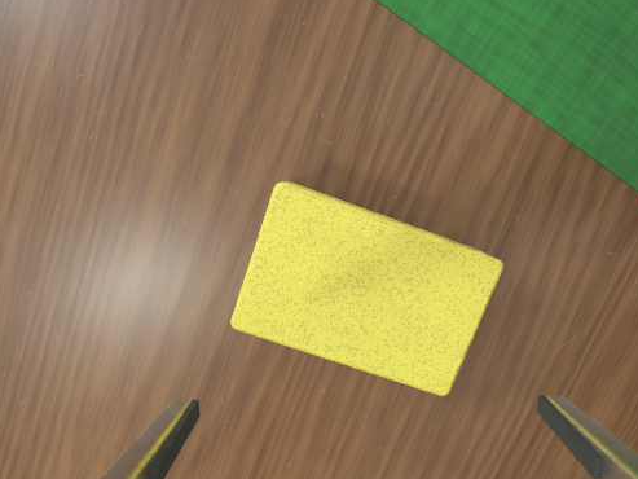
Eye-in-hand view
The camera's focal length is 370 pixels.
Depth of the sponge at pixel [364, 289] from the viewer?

7 inches, roughly.

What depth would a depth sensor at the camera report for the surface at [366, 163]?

I'd say 8 inches.

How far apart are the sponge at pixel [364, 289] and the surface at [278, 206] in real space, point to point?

I'd say 2 inches.

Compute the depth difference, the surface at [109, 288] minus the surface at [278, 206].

The surface at [109, 288] sits 2 inches further back.

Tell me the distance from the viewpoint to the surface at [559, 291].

It's roughly 8 inches from the lens.

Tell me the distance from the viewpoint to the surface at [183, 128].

The surface at [183, 128] sits about 8 inches away.

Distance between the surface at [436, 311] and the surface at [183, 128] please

I'd say 6 inches.

